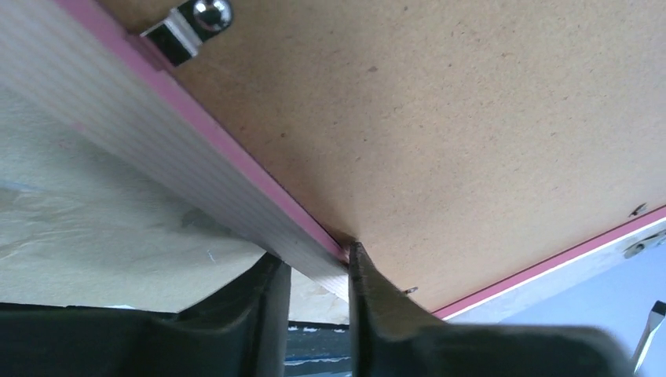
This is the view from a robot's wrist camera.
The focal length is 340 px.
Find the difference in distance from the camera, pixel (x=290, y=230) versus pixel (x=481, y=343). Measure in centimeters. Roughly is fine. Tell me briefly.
8 cm, approximately.
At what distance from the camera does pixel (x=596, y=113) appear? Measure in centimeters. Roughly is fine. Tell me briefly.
Maybe 13 cm.
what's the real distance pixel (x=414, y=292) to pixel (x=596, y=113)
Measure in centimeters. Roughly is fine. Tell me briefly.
Roughly 16 cm.
